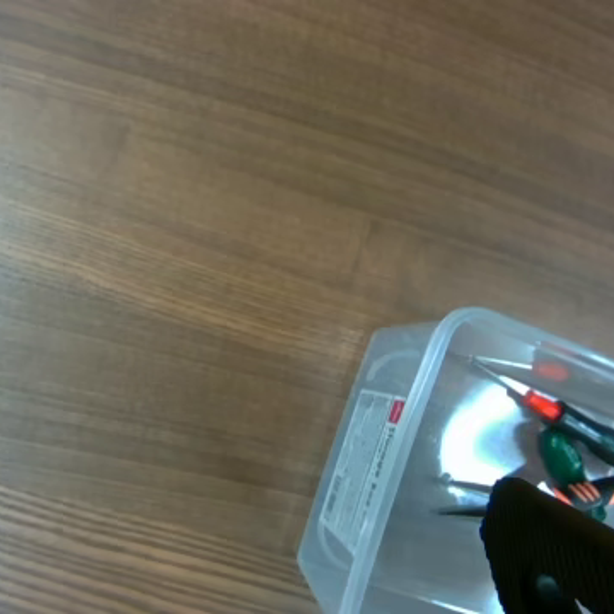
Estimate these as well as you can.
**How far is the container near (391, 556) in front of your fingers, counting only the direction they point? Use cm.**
Approximately 17.9 cm

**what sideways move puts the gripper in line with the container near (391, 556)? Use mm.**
106 mm right

